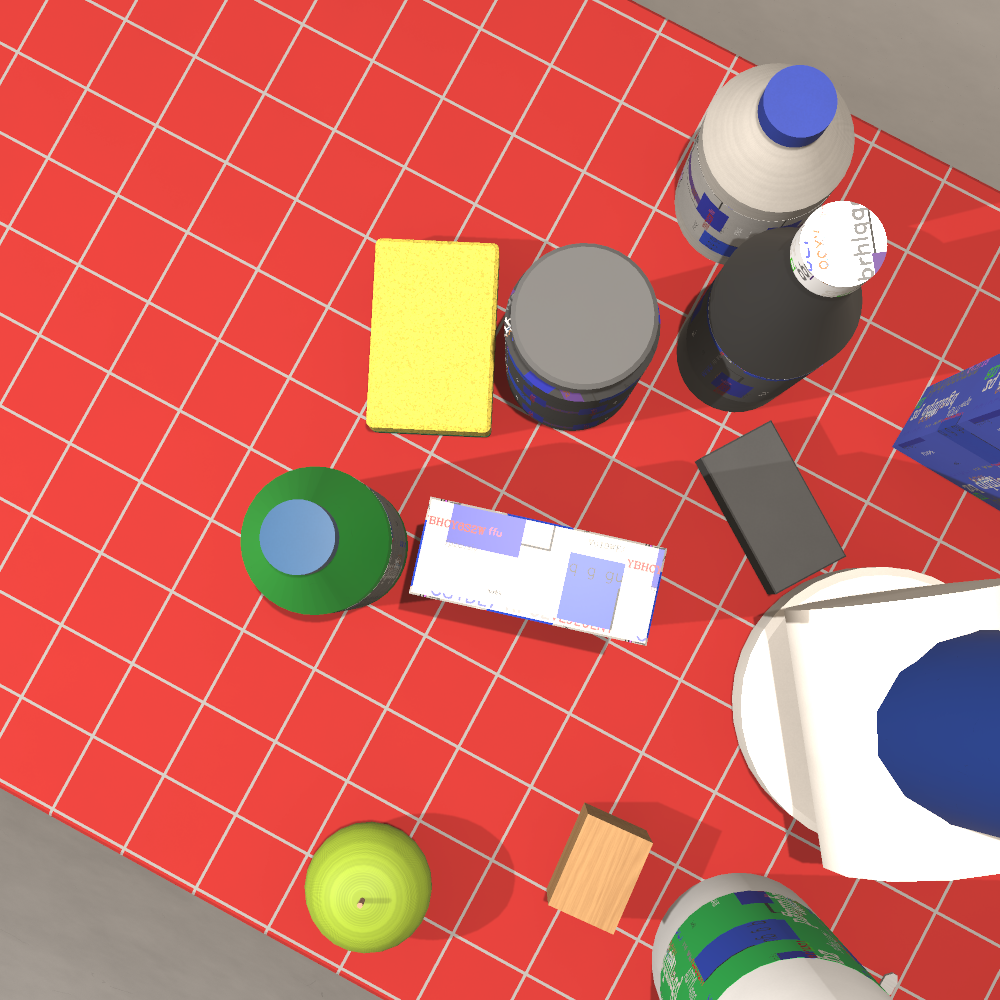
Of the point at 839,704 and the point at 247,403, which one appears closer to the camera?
the point at 839,704

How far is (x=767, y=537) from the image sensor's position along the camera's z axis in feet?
2.212

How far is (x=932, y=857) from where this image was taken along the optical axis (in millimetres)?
547

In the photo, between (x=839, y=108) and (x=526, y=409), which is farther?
(x=526, y=409)

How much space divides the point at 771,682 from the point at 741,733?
31mm

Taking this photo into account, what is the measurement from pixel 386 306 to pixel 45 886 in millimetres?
721

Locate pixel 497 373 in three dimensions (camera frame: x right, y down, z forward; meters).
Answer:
(-0.001, -0.065, 0.704)

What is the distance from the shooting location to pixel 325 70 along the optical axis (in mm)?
714

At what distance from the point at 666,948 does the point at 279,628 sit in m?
0.245

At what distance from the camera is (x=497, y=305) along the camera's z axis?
2.313ft

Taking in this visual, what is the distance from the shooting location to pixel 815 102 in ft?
1.829

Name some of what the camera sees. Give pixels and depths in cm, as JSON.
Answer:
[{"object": "bottle", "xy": [763, 157], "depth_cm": 58.1}, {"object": "block", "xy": [598, 868], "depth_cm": 65.6}]

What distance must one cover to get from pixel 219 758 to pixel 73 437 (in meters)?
0.180

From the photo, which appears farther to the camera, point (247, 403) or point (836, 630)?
point (247, 403)

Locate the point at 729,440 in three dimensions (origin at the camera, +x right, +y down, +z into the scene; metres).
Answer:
(0.117, -0.030, 0.701)

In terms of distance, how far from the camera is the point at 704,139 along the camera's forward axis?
1.978 feet

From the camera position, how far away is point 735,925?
23.49 inches

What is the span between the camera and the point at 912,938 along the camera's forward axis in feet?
2.251
